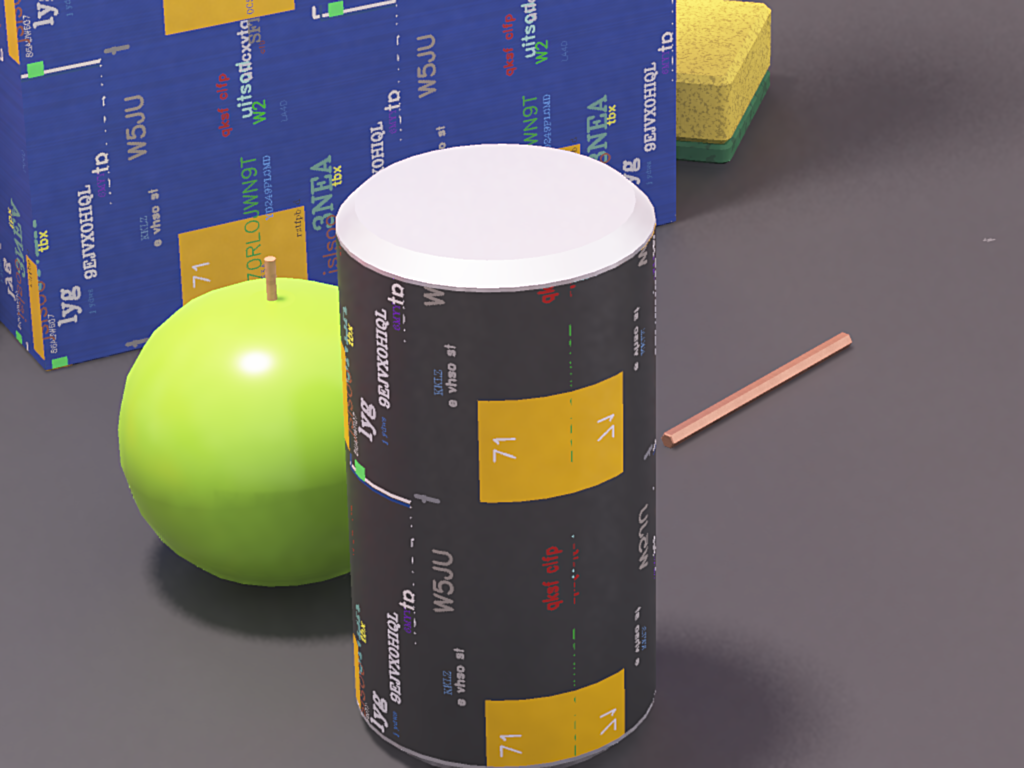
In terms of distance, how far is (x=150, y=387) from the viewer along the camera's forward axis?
84.5 cm

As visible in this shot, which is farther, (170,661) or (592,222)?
(170,661)

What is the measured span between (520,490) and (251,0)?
9.35 inches

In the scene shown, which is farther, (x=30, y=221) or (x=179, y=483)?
(x=30, y=221)

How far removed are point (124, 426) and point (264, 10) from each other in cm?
15.0

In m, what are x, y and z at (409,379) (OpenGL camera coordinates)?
(-0.021, 0.001, -0.755)

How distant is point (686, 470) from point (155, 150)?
0.534 ft

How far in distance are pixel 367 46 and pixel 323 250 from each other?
0.058m

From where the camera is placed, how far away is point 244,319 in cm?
84.4

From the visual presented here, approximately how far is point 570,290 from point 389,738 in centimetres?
11.8

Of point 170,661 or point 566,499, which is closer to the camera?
point 566,499

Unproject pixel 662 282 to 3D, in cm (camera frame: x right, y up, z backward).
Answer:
(4.1, 2.8, -101.3)

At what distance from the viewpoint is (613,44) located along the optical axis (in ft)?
3.321

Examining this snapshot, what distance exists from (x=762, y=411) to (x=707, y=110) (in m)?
0.156

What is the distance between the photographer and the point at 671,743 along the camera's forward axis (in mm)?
808

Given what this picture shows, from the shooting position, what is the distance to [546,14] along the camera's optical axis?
0.998 metres

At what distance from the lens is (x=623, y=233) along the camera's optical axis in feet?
2.476

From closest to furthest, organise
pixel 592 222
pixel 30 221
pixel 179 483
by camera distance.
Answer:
pixel 592 222, pixel 179 483, pixel 30 221

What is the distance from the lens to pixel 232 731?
81.6cm

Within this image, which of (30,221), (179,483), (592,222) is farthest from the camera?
(30,221)

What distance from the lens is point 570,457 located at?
2.499ft

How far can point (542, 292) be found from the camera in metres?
0.742

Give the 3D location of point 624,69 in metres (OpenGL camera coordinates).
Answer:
(0.031, 0.086, -1.017)
